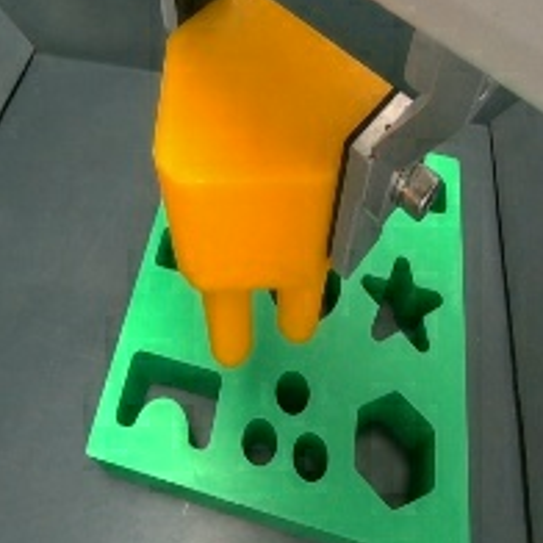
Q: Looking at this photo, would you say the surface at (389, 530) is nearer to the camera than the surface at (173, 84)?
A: no
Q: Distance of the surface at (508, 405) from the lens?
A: 33.2 centimeters
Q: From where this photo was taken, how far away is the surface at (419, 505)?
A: 25.8 centimeters
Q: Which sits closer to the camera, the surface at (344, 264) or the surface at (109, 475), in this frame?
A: the surface at (344, 264)
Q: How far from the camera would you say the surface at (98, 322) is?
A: 34.8 centimeters
